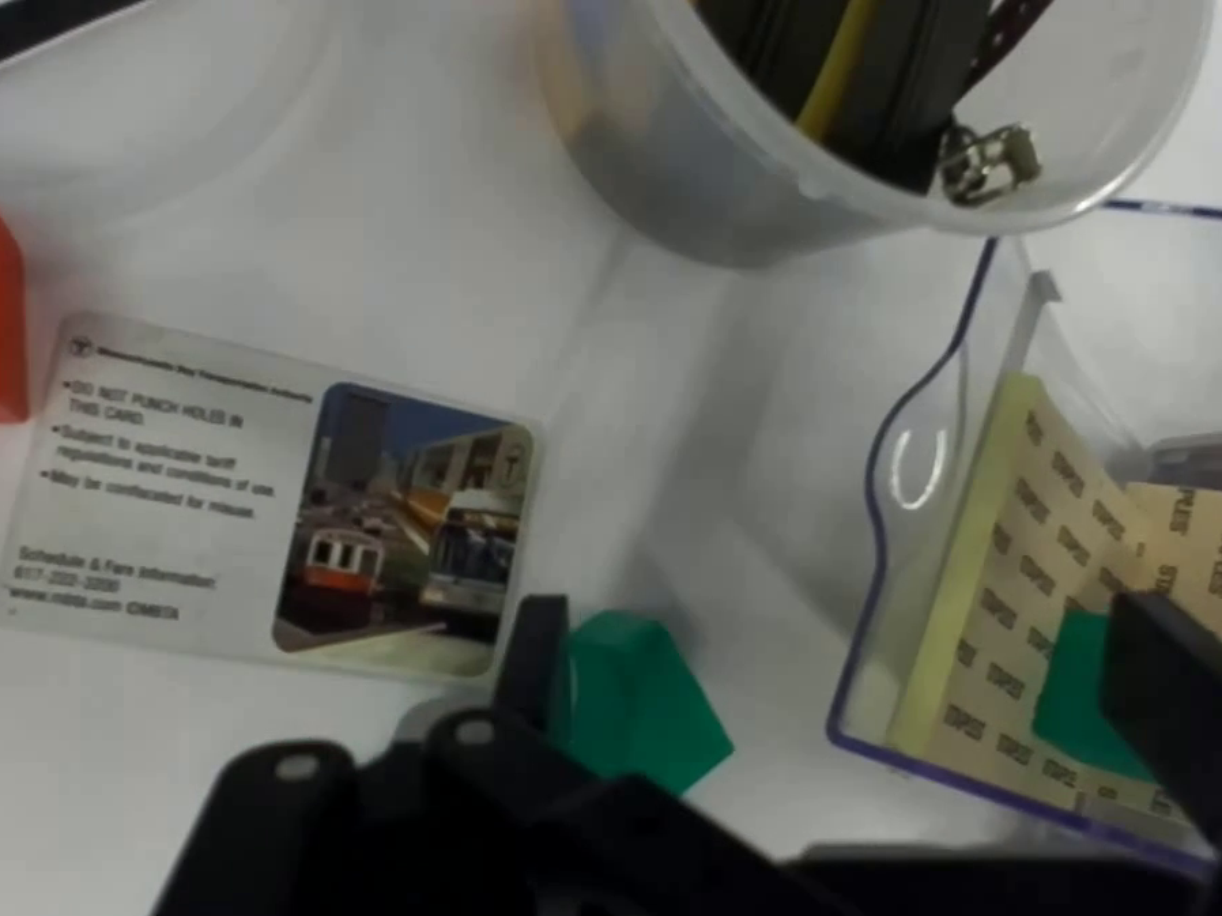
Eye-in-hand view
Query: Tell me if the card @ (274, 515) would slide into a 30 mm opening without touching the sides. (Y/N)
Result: N
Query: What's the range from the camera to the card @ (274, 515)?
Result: About 181 mm from the camera.
